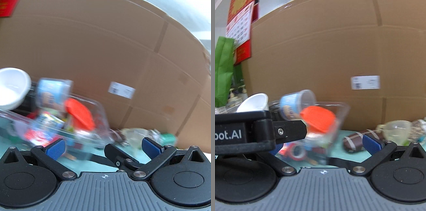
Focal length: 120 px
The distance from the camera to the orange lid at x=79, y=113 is 295 millimeters.
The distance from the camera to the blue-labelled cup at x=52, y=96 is 284 millimeters.
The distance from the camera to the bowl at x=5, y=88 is 230 millimeters.
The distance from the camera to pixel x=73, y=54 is 349 millimeters.
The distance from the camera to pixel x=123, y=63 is 377 millimeters.
